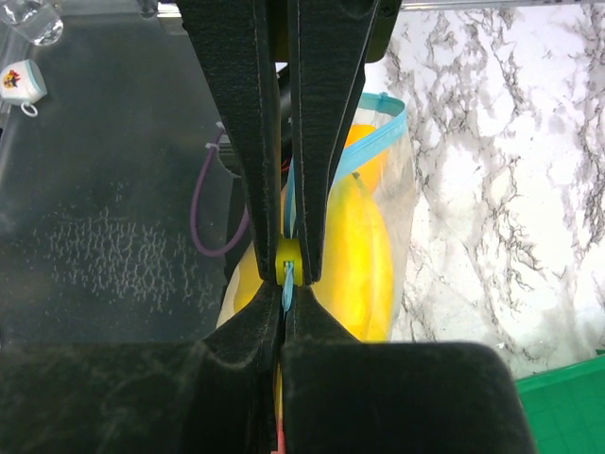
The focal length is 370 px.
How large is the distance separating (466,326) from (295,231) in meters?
0.384

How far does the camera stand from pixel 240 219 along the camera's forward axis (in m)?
0.491

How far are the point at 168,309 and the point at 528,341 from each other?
43.2 centimetres

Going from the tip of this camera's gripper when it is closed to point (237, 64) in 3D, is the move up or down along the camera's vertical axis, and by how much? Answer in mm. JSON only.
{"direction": "up", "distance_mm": 55}

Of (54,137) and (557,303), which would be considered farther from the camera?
(54,137)

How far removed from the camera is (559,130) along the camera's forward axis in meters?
0.483

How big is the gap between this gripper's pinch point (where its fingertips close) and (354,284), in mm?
63

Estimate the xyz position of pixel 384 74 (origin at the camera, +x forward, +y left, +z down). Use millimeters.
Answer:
(535, -114, -225)

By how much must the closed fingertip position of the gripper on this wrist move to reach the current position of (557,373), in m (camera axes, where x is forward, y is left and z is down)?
(0.202, -0.247, 0.118)

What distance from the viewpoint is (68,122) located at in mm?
572

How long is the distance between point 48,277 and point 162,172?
0.689ft

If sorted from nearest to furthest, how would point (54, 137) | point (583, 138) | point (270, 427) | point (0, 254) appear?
point (270, 427), point (583, 138), point (0, 254), point (54, 137)

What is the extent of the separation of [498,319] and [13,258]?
645mm

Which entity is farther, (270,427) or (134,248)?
(134,248)

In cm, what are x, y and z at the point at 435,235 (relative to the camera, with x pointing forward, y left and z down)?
(46.2, -16.2, 0.7)

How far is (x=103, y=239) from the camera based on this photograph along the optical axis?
1.664ft

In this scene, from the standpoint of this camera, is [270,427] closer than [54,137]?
Yes

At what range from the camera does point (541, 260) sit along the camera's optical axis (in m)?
0.440

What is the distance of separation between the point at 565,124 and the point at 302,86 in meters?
0.540

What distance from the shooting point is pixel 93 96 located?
0.580m

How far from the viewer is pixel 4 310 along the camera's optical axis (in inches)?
19.50

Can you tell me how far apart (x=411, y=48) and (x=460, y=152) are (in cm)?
18.0

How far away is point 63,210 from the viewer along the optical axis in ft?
1.734

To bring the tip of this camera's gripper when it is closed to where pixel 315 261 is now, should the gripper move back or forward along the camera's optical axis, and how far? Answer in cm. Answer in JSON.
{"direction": "back", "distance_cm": 3.8}

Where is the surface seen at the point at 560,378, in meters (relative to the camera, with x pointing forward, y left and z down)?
(0.350, -0.243, 0.142)

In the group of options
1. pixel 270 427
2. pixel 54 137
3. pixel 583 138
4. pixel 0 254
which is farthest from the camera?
pixel 54 137

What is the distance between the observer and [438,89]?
1.700 feet
